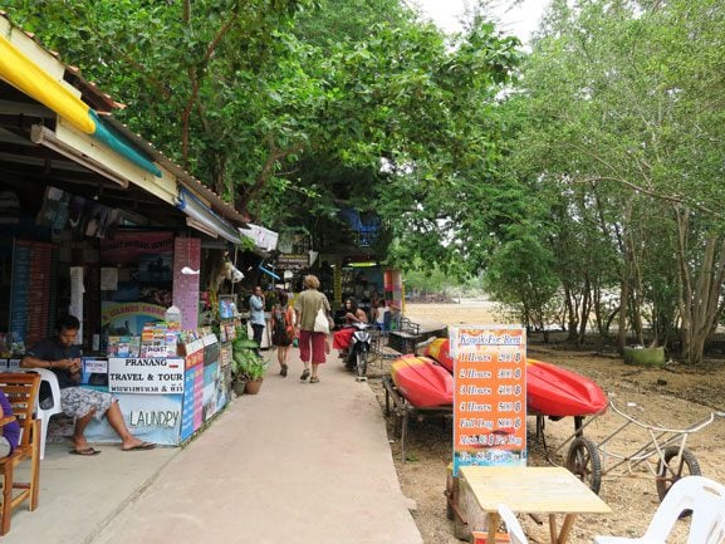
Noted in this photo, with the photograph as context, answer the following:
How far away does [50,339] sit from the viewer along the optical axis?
4.75 meters

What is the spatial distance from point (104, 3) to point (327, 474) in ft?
23.3

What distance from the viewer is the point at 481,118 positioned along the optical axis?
820cm

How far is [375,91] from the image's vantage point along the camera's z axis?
22.7ft

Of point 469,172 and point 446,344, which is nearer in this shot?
point 446,344

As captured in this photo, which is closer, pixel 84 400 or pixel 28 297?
pixel 84 400

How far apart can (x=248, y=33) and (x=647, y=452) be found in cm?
615

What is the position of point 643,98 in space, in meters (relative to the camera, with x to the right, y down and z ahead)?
(5.98, -3.69, 11.38)

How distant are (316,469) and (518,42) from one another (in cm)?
538

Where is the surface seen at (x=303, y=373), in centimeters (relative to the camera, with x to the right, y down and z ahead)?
(-107, 183, 945)

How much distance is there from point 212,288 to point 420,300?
7150 cm

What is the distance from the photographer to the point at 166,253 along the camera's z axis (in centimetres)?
643

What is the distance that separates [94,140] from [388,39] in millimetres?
4881

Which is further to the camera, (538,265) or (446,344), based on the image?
(538,265)

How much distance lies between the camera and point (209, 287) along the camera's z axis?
26.9ft

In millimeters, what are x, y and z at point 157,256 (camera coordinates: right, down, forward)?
(-2538, -187, 6451)

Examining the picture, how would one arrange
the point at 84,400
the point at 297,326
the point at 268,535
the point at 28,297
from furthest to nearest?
the point at 297,326 > the point at 28,297 > the point at 84,400 > the point at 268,535

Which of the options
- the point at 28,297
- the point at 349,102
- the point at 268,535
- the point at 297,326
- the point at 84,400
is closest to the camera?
the point at 268,535

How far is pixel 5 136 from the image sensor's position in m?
3.68

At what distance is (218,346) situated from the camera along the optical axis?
6.63 m

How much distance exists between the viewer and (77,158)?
305 cm

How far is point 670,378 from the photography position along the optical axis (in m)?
12.7

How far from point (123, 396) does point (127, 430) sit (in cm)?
33
